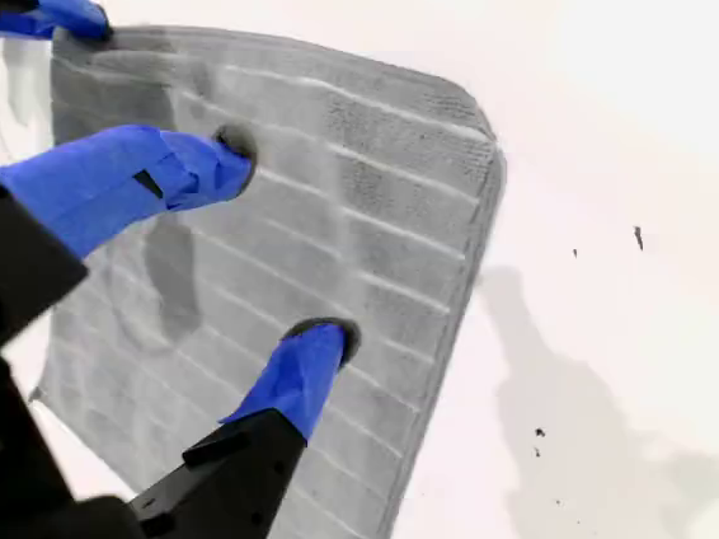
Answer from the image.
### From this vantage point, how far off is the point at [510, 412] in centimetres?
Around 23.6 cm

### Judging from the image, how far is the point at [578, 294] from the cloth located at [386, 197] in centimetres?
Around 8.2 cm

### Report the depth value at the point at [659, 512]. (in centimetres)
Around 20.5 cm

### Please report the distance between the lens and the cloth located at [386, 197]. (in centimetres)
Around 22.4 cm

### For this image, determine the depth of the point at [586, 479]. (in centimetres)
Around 22.0 cm

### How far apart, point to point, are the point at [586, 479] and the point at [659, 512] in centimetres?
Around 2.7 cm

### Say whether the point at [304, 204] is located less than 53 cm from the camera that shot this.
Yes

